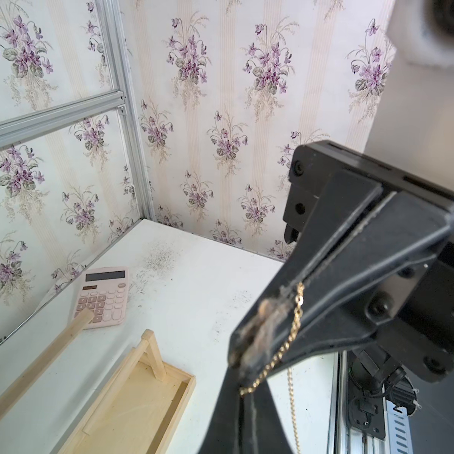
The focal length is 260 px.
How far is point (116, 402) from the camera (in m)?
0.49
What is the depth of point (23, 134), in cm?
52.8
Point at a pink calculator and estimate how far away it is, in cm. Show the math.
Position in the image: (103, 297)
Opposite edges: (97, 328), (105, 268)
Apparent size = √((105 − 97)² + (328 − 268)²) = 61 px
Physical size ≈ 14.7 cm
Depth = focal length × physical size / apparent size = 260 × 14.7 / 61 = 62.7 cm
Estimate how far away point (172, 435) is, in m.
0.45
